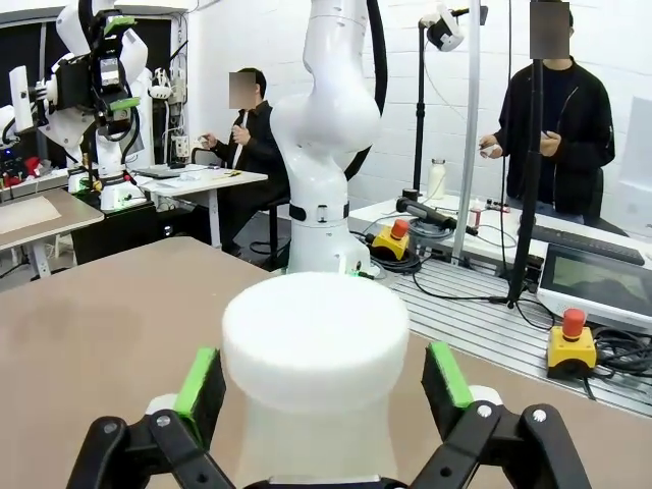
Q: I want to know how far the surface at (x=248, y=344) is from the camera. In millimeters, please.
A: It's 87 mm away.
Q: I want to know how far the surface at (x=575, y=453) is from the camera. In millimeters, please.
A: It's 70 mm away.
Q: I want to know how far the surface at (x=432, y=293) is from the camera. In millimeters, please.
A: It's 757 mm away.
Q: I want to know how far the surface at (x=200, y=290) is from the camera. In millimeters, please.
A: It's 476 mm away.
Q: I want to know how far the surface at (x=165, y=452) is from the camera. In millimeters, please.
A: It's 81 mm away.
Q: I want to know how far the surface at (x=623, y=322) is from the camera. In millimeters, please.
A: It's 531 mm away.
